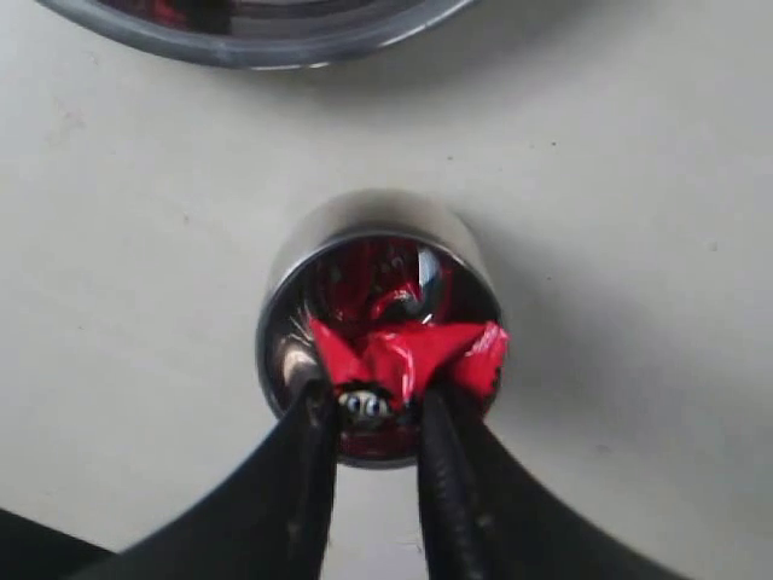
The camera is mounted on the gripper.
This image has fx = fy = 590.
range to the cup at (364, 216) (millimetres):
157
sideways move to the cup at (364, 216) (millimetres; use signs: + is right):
-4
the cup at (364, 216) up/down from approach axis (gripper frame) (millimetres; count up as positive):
29
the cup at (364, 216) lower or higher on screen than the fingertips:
higher
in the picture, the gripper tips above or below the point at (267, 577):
above
